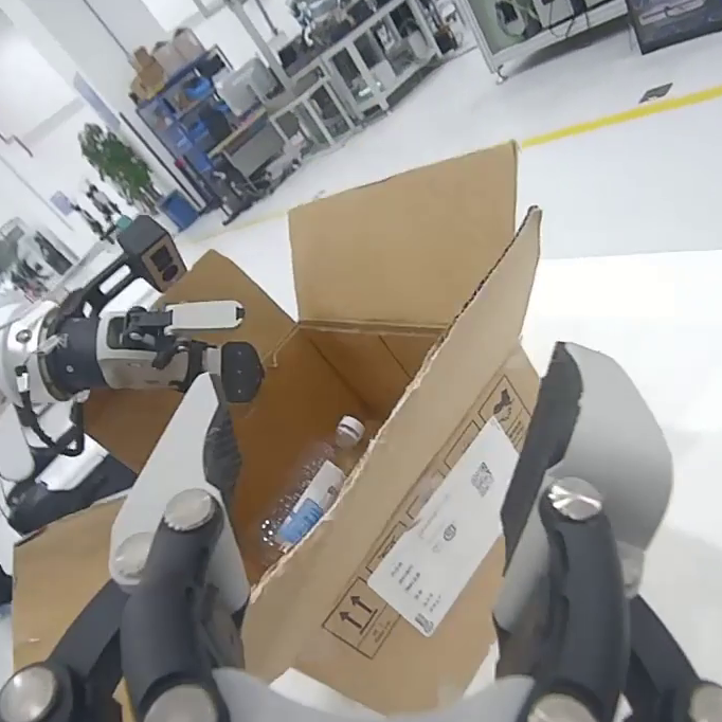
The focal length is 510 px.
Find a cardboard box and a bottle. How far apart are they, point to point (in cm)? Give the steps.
Cardboard box: pixel (415, 278), depth: about 39.3 cm
Bottle: pixel (278, 523), depth: about 51.6 cm
Difference in the image plane: about 25.7 cm
Depth difference = 51.6 - 39.3 = 12.3 cm
Straight-line distance = sqrt(difference in the image plane^2 + depth difference^2) = sqrt(25.7^2 + 12.3^2) = 28.5 cm
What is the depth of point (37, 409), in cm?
36.5
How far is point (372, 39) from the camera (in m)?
4.90
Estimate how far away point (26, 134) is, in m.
6.34
